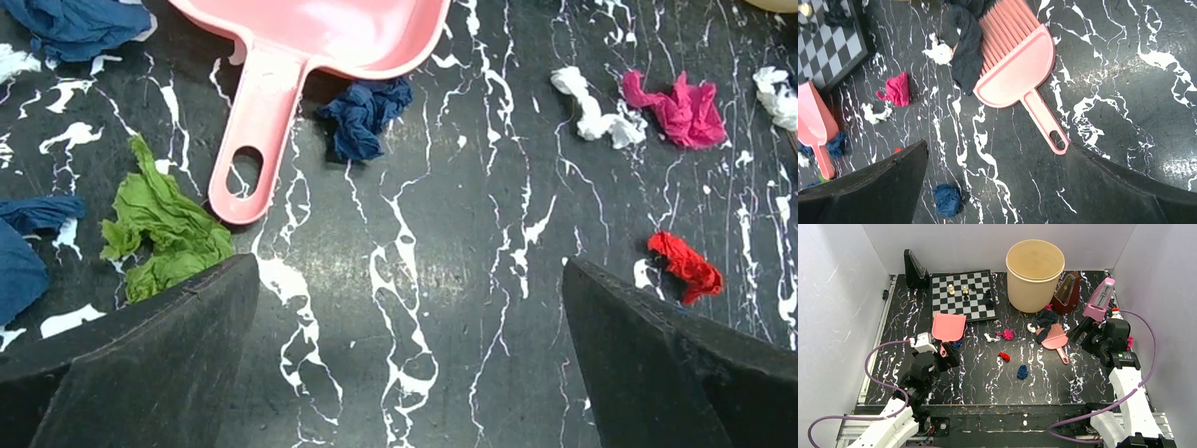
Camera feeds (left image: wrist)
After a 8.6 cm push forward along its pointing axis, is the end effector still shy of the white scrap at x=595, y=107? yes
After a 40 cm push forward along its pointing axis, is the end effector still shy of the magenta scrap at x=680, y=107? no
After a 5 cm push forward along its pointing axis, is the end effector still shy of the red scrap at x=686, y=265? yes
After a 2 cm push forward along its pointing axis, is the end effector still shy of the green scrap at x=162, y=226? yes
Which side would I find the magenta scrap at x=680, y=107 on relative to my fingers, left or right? right
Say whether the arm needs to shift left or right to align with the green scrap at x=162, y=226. left
